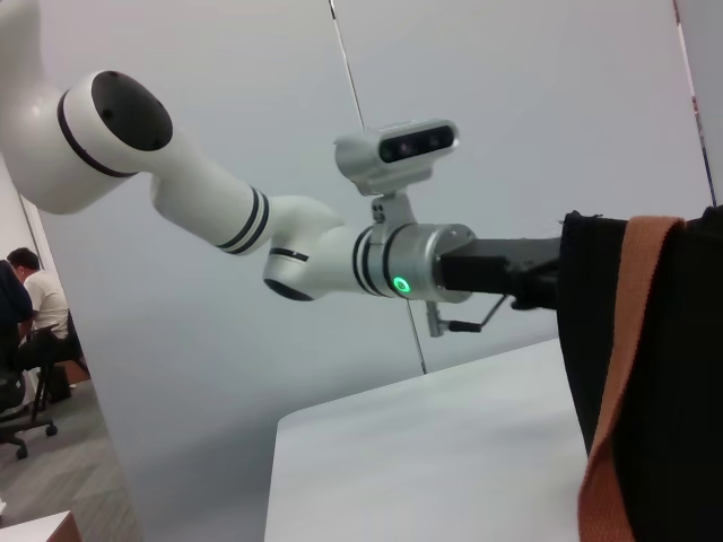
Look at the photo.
| depth at pixel 151,381 | 80.6 cm |
| pixel 337,26 camera distance | 78.6 cm |
| estimated depth of pixel 121,314 | 79.4 cm |
| pixel 418,235 farther than pixel 672,300 by | 22.8 cm |
| camera depth of pixel 363,147 | 48.8 cm |
| pixel 409,490 depth | 53.0 cm |
